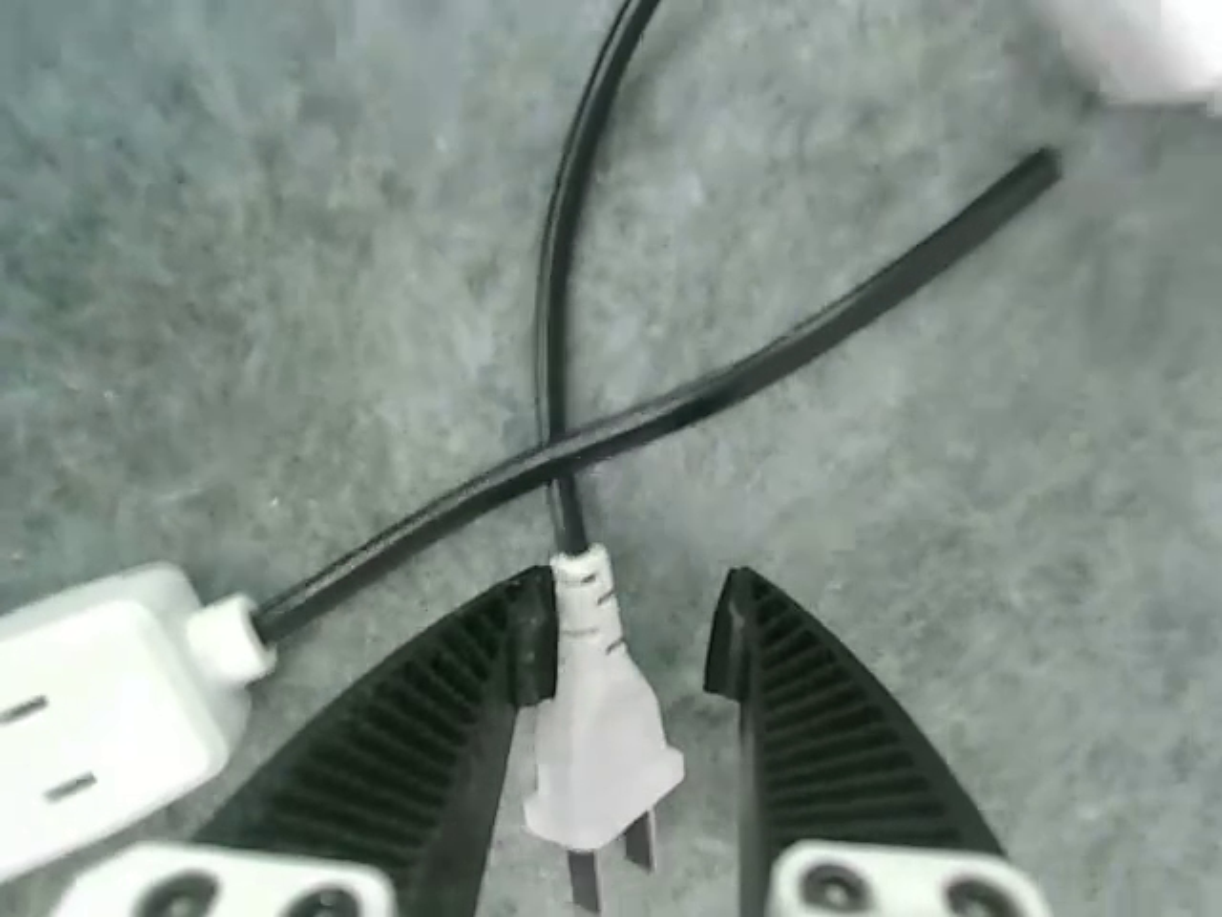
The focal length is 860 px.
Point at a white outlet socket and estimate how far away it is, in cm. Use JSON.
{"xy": [98, 715], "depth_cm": 11.7}
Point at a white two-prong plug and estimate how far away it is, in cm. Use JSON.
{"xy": [598, 738], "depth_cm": 13.0}
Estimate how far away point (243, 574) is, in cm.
13.7
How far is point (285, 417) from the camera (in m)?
0.13
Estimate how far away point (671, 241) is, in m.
0.13
